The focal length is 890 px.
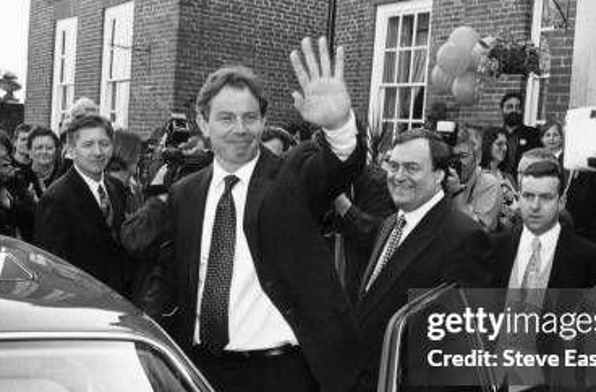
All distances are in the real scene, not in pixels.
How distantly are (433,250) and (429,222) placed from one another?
0.17 m

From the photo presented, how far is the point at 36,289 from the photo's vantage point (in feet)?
6.81

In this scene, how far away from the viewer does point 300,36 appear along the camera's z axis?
14.2 m

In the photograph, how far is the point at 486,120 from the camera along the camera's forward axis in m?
9.80

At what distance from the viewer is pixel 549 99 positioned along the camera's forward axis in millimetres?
7805

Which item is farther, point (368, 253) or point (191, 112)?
point (191, 112)

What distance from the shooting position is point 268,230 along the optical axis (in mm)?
3380

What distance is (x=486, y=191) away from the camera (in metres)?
5.87

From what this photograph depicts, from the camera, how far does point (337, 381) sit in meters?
3.23

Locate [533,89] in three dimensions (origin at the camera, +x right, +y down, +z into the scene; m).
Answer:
(2.48, -1.12, 9.40)

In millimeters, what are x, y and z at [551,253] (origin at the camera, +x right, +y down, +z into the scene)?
(1258, 285, 4398)

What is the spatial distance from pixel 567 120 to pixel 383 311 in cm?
170

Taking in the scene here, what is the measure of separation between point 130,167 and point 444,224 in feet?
9.43

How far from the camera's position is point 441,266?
11.6ft

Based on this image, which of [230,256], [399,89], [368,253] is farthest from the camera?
[399,89]

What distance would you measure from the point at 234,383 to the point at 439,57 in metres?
6.32

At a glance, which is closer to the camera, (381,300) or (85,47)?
(381,300)

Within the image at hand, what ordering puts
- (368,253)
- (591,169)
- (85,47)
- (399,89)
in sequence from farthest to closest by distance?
(85,47), (399,89), (368,253), (591,169)

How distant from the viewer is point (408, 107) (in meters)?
11.5

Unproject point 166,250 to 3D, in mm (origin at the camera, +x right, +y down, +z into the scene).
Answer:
(-542, 224, 3682)

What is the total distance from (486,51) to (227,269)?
6.01m

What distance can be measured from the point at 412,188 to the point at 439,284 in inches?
26.2

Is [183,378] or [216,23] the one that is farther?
[216,23]
